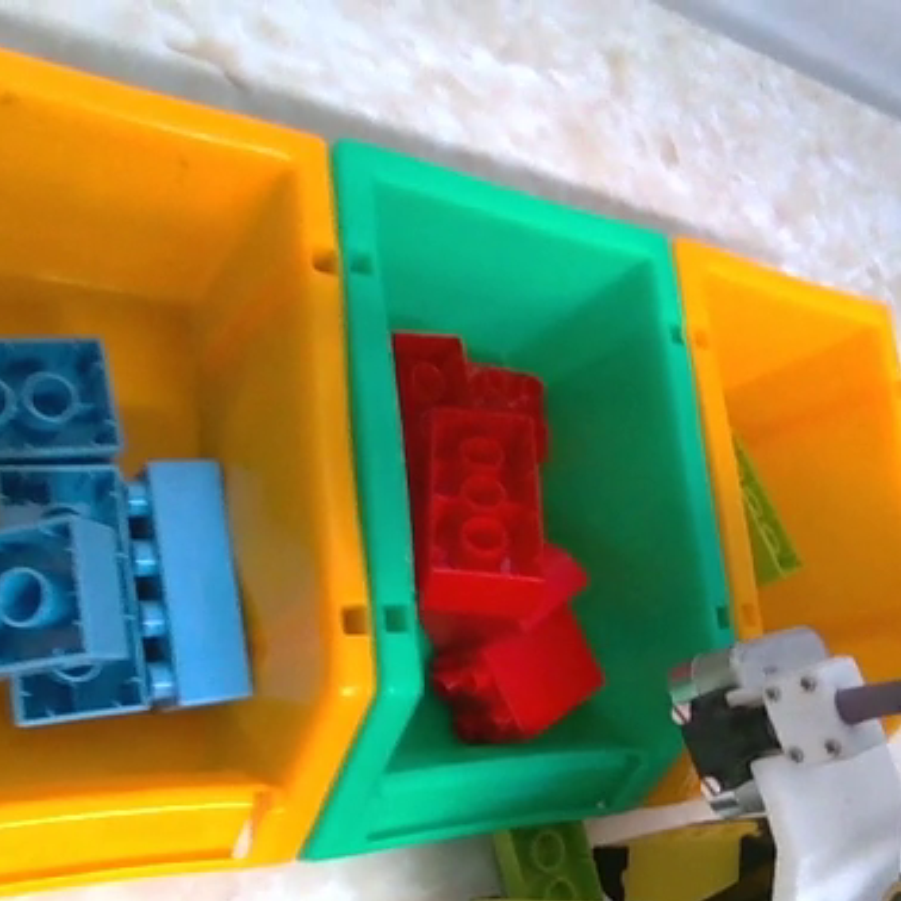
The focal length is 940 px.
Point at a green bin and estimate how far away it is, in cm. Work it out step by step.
Location: (609, 287)
Opposite edges: (515, 824), (540, 198)
Span in pixels = √((540 − 515)² + (824 − 198)²) = 626 px
Actual span ≈ 18.2 cm
Distance from the camera = focal length × actual span / span in pixels = 940 × 18.2 / 626 = 27.3 cm
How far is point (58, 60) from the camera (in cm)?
28.6
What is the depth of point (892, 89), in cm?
56.6
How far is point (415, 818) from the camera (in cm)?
25.5
